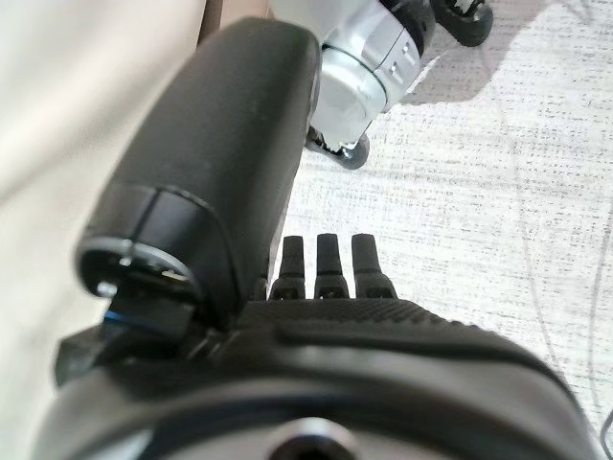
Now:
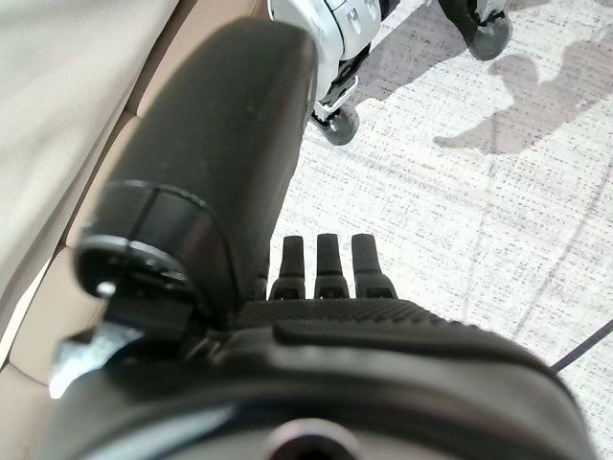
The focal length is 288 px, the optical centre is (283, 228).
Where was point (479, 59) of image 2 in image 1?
[470, 46]
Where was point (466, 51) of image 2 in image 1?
[455, 42]
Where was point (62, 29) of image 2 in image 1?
[95, 160]
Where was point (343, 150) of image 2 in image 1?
[362, 170]
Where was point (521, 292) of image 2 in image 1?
[584, 257]
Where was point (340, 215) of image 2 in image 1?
[379, 232]
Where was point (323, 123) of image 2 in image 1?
[336, 153]
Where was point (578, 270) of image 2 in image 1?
out of view
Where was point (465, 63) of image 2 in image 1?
[458, 54]
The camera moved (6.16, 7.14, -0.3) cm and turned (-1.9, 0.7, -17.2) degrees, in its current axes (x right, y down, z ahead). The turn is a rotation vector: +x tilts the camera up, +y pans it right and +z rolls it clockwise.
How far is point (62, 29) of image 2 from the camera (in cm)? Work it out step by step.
Same point in image 1: (95, 160)
Lens distortion: small
Without the rotation = (95, 160) rotated by (1.9, -0.7, 17.2) degrees = (118, 95)
Parallax in y = 95 - 29 = 66 px
Pixels from centre = 95 - 228 = -133 px
Depth = (focal length · move down - pixels from centre · move ahead) / parallax = (288 · 7.14 - (-133) · (-0.3)) / 66 = (2056.32 - 39.9) / 66 = 2016.42 / 66 = 30.6 cm
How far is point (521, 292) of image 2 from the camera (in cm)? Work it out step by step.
Same point in image 1: (584, 257)
Lens distortion: small
Without the rotation = (584, 257) rotated by (1.9, -0.7, 17.2) degrees = (554, 333)
Parallax in y = 333 - 292 = 41 px
Pixels from centre = 333 - 228 = 105 px
Depth = (focal length · move down - pixels from centre · move ahead) / parallax = (288 · 7.14 - 105 · (-0.3)) / 41 = (2056.32 - (-31.5)) / 41 = 2087.82 / 41 = 50.9 cm
